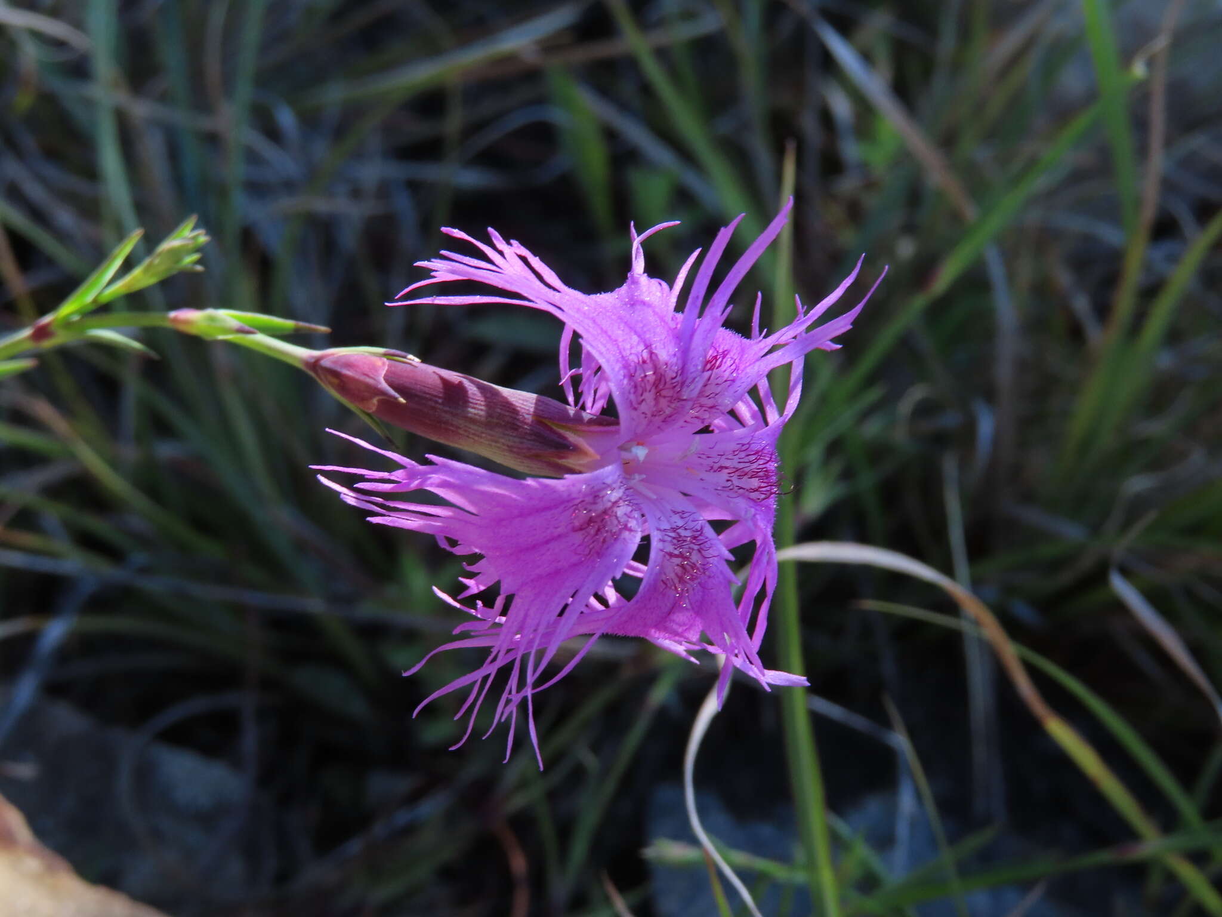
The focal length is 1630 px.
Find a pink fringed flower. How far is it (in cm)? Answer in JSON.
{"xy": [621, 474], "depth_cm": 12.2}
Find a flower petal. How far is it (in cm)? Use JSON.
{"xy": [518, 557], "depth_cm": 11.8}
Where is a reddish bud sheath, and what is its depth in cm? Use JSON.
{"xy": [466, 412], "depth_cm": 12.1}
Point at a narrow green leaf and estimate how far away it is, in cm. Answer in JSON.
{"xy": [160, 263], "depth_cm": 13.2}
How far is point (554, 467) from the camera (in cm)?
12.3
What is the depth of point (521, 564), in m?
0.12
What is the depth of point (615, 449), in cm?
12.5
